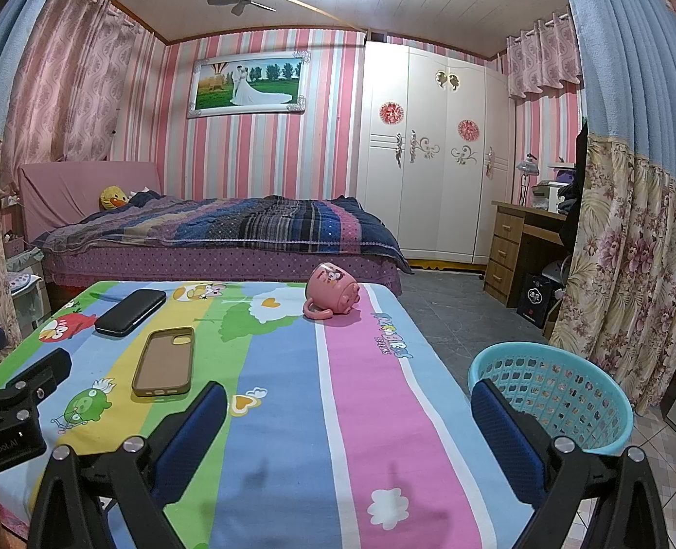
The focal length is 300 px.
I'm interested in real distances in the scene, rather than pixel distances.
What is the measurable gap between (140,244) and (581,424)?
5.285 ft

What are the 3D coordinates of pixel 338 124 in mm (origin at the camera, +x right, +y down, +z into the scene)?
(-2, -1604, 2914)

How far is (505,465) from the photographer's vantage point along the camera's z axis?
7.0cm

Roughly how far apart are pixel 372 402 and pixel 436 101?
2812mm

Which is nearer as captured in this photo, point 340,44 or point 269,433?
point 269,433

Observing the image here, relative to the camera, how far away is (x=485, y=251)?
2.74 m

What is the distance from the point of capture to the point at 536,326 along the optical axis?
5.338 feet

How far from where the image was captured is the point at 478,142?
96.29 inches

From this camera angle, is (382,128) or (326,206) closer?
(326,206)

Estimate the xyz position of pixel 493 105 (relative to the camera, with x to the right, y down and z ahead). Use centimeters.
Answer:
(151.0, -171.1, 233.7)

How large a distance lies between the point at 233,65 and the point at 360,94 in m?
1.46

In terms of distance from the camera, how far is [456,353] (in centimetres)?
132.8

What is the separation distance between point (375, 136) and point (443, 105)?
2.426ft

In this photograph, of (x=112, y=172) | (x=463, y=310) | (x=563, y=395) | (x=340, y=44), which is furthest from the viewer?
(x=340, y=44)

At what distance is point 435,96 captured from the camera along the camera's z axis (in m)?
2.31

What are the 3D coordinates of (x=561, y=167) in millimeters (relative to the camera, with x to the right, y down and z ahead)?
(1594, -809, 1611)

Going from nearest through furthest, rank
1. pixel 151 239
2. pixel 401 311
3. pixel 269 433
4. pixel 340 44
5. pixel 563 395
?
pixel 269 433 < pixel 563 395 < pixel 401 311 < pixel 151 239 < pixel 340 44

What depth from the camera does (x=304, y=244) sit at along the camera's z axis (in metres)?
1.23

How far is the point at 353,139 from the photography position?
2972mm

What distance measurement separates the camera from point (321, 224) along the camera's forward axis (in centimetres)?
129.2

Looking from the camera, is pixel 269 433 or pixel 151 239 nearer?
pixel 269 433

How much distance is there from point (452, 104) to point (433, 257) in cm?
150.7

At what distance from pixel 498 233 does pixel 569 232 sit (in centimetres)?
90.2
